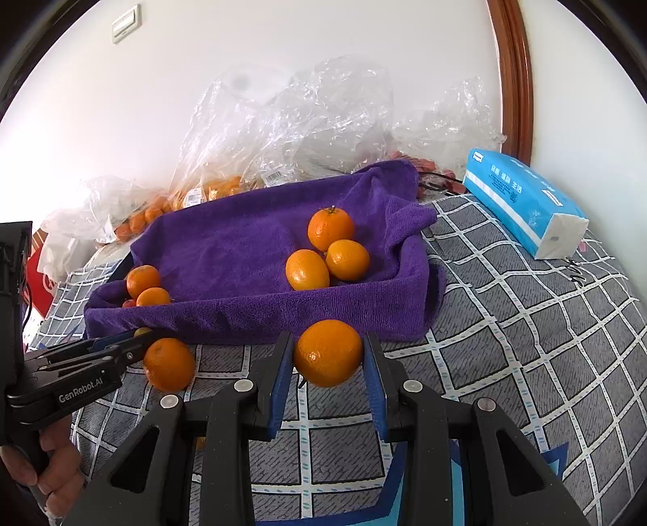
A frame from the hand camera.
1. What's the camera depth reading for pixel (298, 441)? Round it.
11 centimetres.
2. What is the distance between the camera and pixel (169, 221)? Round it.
31 centimetres.
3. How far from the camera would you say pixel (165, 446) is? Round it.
4 centimetres.
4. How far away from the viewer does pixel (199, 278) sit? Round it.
23 centimetres.
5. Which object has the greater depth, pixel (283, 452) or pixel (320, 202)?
Pixel (320, 202).
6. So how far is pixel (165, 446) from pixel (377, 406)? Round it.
7 centimetres.
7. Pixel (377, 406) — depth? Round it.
7 centimetres.
